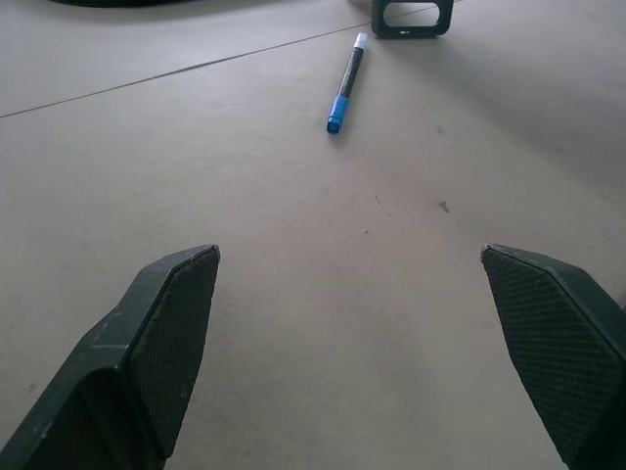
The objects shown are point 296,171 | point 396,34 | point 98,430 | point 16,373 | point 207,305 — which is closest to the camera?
point 98,430

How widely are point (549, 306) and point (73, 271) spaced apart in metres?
0.163

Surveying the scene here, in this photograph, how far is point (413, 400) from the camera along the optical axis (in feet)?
0.442

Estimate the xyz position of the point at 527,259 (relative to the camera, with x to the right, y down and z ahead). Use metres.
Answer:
(0.045, 0.005, 0.080)

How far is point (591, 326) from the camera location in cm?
6.1

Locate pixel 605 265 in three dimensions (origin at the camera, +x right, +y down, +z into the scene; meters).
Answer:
(0.147, 0.014, 0.191)

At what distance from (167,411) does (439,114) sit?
0.252 m

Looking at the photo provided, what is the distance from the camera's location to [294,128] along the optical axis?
0.234 meters

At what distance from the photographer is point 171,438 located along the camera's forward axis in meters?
0.068

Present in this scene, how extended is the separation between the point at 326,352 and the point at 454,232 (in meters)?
0.094

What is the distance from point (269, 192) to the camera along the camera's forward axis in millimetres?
199

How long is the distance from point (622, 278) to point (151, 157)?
0.246 meters

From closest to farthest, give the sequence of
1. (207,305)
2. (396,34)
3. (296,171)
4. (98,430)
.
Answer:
(98,430) → (207,305) → (296,171) → (396,34)

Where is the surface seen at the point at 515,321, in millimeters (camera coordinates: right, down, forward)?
(45, 19, 85)

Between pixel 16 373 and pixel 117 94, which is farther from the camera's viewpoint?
pixel 117 94

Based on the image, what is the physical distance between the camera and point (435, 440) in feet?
0.410

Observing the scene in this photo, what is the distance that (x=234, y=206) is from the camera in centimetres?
18.9

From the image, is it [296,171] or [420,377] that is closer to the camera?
[420,377]

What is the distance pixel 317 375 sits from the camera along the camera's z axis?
13.8cm

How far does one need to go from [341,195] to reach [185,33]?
0.662 ft

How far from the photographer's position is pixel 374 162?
223 millimetres

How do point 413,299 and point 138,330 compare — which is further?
point 413,299

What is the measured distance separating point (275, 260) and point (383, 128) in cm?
12.4
